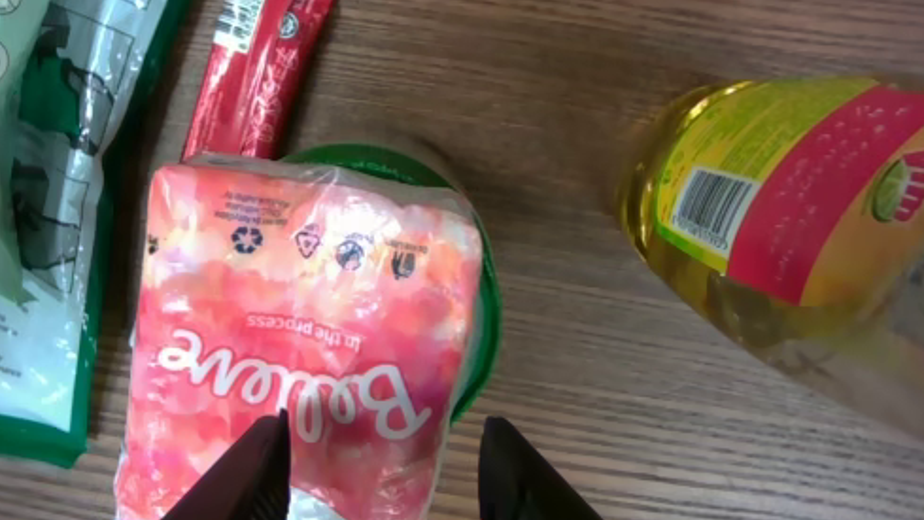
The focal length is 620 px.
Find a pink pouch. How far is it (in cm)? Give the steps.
Location: (295, 354)
Opposite edges: (135, 343), (463, 381)
Apparent size = √((463 - 135)² + (381 - 343)²) = 330 px
Physical size ≈ 5.4 cm
Distance from the camera = focal length · physical size / apparent size = 620 · 5.4 / 330 = 10.1 cm
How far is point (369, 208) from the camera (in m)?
0.093
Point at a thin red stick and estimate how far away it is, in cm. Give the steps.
Location: (265, 44)
Opposite edges: (214, 36), (309, 60)
Apparent size = √((309 - 214)² + (60 - 36)²) = 98 px
Physical size ≈ 3.0 cm
Distance from the camera = focal length · physical size / apparent size = 620 · 3.0 / 98 = 19.0 cm
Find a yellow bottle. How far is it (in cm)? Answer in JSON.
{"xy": [815, 207], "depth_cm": 10.4}
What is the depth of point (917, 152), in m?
0.090
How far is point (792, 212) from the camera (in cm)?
10.9
